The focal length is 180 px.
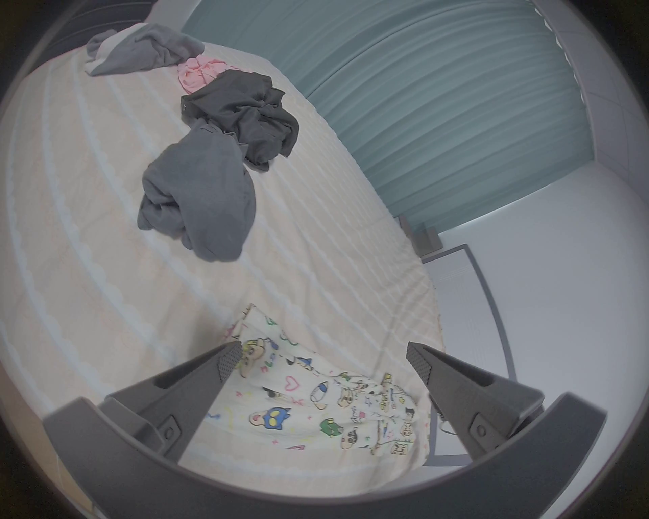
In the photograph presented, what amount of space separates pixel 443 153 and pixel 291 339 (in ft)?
5.335

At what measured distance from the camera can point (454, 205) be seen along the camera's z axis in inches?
53.61

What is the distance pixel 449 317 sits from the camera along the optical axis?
95.8 cm

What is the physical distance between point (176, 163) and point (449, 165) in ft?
5.537

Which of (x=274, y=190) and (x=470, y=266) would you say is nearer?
(x=274, y=190)

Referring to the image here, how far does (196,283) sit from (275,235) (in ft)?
0.518

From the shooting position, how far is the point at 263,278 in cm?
25.7

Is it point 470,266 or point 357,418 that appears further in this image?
point 470,266

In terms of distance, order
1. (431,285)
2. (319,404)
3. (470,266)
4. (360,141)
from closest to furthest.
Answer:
(319,404) → (431,285) → (470,266) → (360,141)

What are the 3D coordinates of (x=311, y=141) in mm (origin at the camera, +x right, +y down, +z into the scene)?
(-51, -471, 614)

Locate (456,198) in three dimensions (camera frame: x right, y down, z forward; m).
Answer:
(1.197, -0.559, 1.307)

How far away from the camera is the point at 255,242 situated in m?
0.267

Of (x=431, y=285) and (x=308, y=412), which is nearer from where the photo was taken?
(x=308, y=412)

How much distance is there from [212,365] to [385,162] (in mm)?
1586

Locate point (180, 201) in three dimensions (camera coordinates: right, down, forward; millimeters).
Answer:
(-146, -59, 143)

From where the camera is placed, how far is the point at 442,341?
0.701 metres

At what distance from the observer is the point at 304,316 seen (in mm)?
289

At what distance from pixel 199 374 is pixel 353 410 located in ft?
1.072

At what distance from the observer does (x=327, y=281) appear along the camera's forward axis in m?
0.372

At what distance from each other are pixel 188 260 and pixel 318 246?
0.863 feet

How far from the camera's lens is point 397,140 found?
3.741 feet

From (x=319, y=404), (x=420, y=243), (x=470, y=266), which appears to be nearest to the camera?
(x=319, y=404)

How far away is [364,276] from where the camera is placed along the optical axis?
1.690 ft
